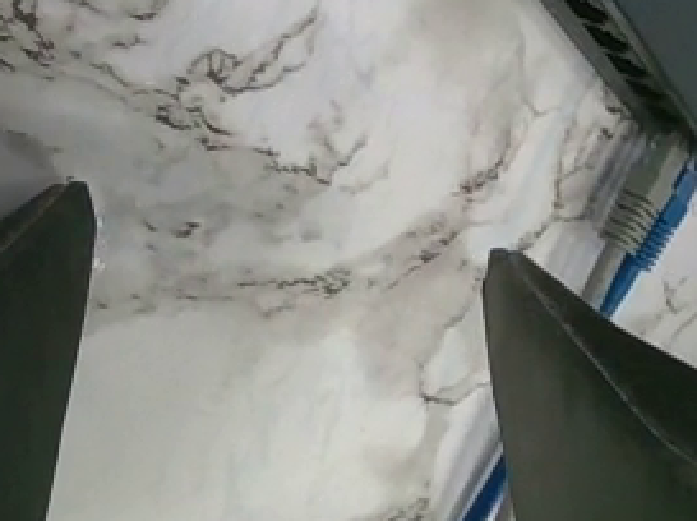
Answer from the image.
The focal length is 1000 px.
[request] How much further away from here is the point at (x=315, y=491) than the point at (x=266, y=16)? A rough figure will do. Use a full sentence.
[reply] The difference in camera distance, the point at (x=315, y=491) minus the point at (x=266, y=16), is 7 cm.
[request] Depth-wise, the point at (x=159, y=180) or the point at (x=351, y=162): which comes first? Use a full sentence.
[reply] Out of the point at (x=159, y=180) and the point at (x=351, y=162), closest to the camera is the point at (x=159, y=180).
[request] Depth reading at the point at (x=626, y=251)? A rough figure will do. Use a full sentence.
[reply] In this image, the depth of the point at (x=626, y=251) is roughly 27 cm.
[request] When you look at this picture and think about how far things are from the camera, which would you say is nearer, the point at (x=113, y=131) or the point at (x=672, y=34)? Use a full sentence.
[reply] Of the point at (x=113, y=131) and the point at (x=672, y=34), the shallower in depth is the point at (x=113, y=131).
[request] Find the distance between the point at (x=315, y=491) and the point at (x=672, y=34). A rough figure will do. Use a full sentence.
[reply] The point at (x=315, y=491) and the point at (x=672, y=34) sit about 13 cm from each other.
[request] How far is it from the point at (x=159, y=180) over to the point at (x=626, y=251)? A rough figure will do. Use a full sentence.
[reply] The actual distance between the point at (x=159, y=180) and the point at (x=626, y=251) is close to 15 cm.
